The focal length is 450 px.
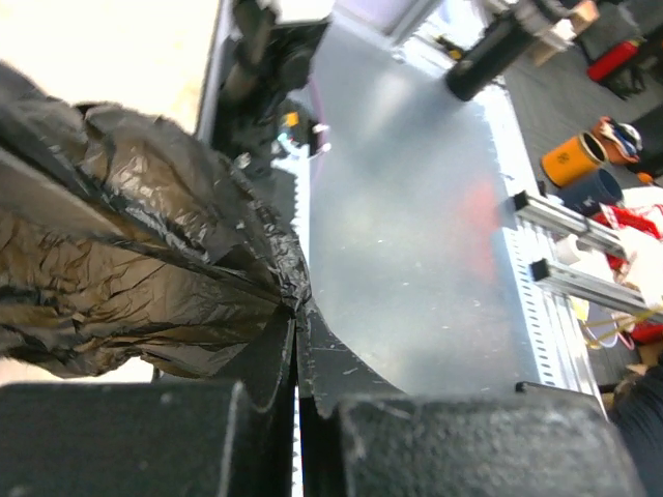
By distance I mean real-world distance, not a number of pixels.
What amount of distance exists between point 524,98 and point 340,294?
11.049 ft

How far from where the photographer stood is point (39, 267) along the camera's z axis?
137 mm

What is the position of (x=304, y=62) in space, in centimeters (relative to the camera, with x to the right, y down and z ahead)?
(-2.6, -16.9, 40.6)

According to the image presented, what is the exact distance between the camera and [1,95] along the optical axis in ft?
0.376

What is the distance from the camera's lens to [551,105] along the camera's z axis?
3555 millimetres

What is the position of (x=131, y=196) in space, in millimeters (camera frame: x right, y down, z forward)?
(-57, -15, 124)

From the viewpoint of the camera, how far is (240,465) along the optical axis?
37 millimetres

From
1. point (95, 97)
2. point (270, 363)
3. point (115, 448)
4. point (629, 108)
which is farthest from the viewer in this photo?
point (629, 108)

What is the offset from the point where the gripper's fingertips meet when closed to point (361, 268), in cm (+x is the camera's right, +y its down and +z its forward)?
(4.2, 0.3, 34.6)

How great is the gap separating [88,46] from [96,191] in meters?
0.399

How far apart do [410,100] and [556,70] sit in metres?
3.990

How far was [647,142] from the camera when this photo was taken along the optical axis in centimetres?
384.7

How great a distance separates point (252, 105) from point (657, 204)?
289.3cm

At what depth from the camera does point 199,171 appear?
0.133 meters

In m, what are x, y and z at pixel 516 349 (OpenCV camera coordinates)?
(0.234, 0.129, 0.587)

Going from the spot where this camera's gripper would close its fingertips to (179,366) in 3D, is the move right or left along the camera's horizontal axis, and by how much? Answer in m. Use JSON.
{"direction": "left", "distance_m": 0.039}

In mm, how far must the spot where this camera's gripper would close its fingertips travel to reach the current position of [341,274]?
327

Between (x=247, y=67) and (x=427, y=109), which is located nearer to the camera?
(x=247, y=67)

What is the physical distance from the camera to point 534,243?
730 millimetres

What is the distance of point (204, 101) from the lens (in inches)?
18.92

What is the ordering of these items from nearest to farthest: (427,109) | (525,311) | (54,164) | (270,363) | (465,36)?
1. (270,363)
2. (54,164)
3. (525,311)
4. (427,109)
5. (465,36)

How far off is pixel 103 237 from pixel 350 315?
348mm

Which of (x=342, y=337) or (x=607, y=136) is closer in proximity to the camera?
(x=342, y=337)

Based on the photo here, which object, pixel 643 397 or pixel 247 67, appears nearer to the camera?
pixel 247 67

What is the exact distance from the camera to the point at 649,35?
15.278 feet

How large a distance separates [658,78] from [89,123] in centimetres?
643.3

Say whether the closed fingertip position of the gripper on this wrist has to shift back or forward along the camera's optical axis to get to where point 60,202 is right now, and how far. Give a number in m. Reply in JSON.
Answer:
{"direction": "back", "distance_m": 0.027}
